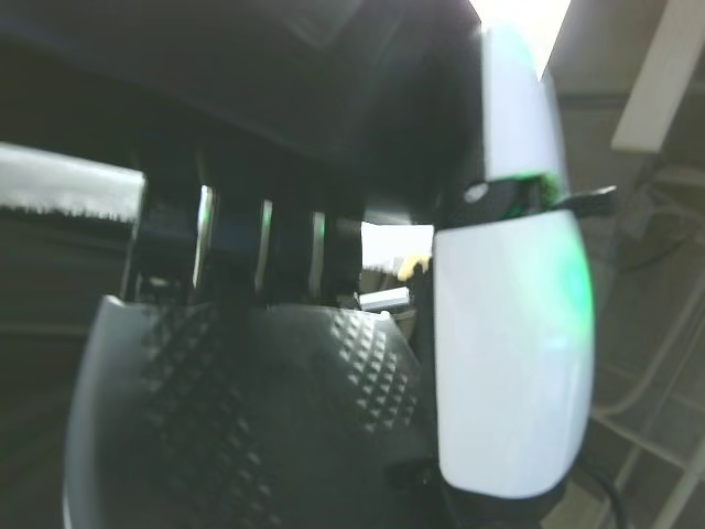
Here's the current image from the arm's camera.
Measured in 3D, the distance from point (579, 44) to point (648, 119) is 0.73 m.
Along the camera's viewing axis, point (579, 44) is 2.06 m out.
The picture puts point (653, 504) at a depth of 1.80 m.
